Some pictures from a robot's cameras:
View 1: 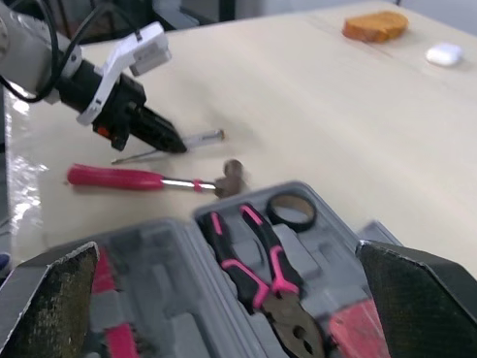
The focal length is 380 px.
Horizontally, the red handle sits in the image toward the left.
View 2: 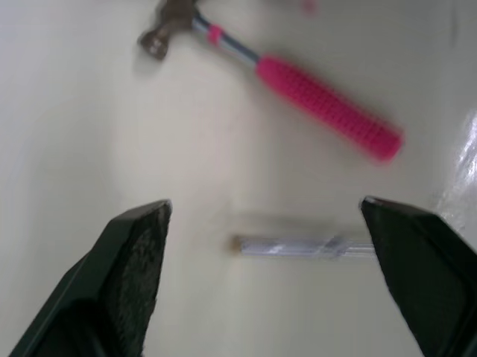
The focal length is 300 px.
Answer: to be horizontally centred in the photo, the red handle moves left.
